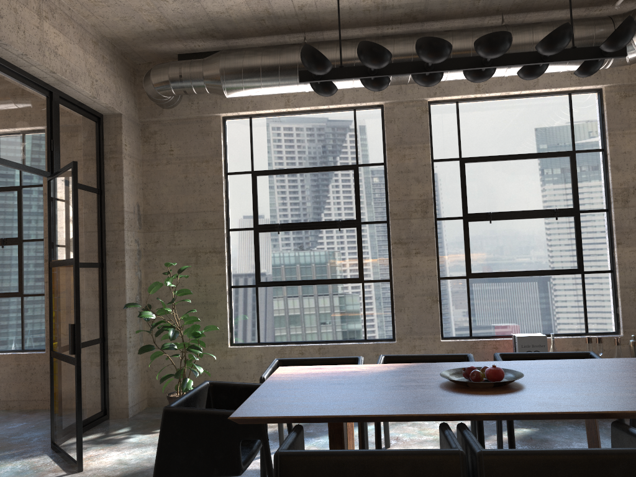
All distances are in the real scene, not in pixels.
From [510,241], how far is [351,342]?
1964 mm

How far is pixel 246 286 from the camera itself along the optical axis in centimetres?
600

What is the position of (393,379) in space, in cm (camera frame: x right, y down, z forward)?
(44, 81, 318)

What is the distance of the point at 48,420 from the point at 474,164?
16.8ft

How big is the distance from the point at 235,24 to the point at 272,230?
2.12 metres

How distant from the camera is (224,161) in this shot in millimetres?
6082

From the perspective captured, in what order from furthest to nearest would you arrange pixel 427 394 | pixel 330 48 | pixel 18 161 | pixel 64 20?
pixel 330 48, pixel 64 20, pixel 18 161, pixel 427 394

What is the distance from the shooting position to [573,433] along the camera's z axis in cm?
444

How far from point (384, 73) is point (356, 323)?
3280 millimetres

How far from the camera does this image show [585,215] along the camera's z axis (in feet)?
18.6

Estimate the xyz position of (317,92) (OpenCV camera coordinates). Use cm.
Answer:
(-1, -90, 338)

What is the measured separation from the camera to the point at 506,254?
5.73m

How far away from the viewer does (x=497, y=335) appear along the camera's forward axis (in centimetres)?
568

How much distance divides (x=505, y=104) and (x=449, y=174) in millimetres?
936

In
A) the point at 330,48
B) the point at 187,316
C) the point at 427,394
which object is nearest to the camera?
the point at 427,394

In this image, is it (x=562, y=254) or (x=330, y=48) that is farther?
(x=562, y=254)

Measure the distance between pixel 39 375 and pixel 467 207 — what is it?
504 centimetres

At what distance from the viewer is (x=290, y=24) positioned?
534cm

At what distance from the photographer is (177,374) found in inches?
207

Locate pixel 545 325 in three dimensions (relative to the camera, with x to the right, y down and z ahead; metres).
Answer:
(2.33, 0.89, 5.65)

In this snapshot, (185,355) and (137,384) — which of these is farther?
(137,384)

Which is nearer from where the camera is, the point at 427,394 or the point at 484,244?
the point at 427,394

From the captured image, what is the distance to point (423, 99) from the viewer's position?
19.0ft
